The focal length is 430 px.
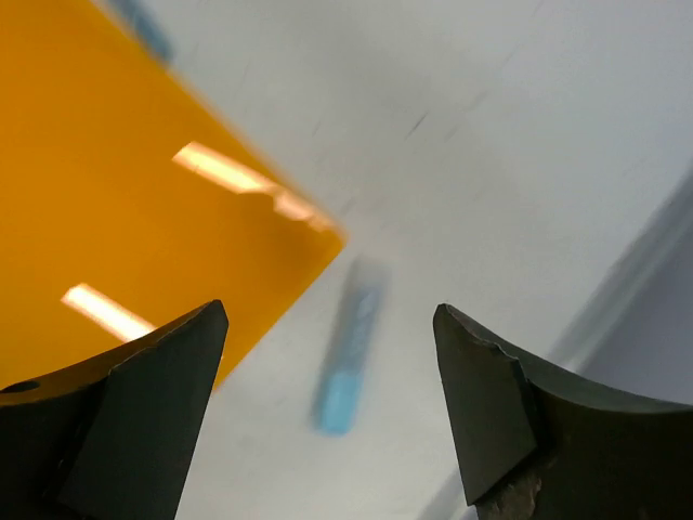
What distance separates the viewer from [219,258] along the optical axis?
255 millimetres

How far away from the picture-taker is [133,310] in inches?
9.93

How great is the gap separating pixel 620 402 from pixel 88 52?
10.91 inches

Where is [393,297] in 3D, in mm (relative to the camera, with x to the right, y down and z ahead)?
(30, 20, 277)

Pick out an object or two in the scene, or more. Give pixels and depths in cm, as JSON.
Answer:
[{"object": "marker", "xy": [349, 358], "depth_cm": 28.0}]

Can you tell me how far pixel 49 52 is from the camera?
0.22m

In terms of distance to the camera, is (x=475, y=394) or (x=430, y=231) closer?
(x=475, y=394)

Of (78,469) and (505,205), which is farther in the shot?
(505,205)

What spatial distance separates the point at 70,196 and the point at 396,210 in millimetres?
189

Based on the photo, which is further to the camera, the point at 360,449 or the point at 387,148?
the point at 360,449

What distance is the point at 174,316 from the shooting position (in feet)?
0.84

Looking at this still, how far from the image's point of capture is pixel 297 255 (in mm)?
262

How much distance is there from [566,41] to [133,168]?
273 mm

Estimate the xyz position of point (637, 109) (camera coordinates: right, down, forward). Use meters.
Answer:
(0.193, -0.104, 0.278)

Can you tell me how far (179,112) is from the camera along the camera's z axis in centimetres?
23.7

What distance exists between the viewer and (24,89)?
22.3cm

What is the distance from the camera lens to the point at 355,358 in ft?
0.92

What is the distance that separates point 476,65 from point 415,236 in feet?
0.36
